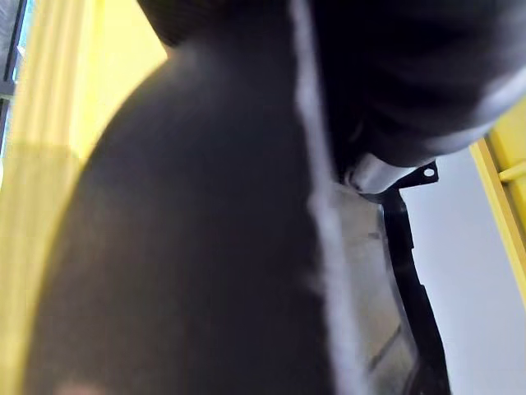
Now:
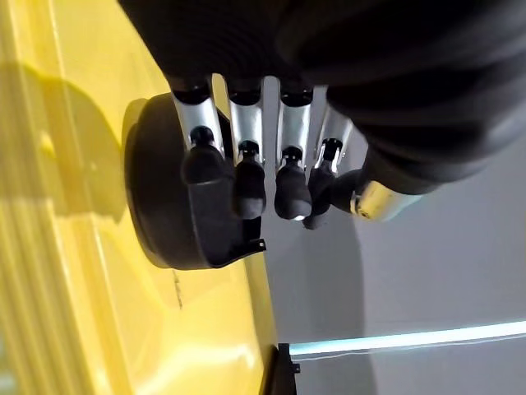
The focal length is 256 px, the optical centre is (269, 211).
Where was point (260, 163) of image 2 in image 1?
moved
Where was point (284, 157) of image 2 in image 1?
moved
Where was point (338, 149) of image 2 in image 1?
moved
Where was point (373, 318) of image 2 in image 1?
out of view
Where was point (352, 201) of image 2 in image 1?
on the gripper
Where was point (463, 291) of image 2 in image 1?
out of view
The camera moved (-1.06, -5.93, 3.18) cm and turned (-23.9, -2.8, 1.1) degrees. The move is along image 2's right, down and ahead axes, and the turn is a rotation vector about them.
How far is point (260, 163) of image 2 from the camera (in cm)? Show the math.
Same point in image 1: it moved, so can't triangulate
Depth by eye ≈ 12.8 cm
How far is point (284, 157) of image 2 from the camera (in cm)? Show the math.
Same point in image 1: it moved, so can't triangulate
Depth by eye ≈ 12.8 cm
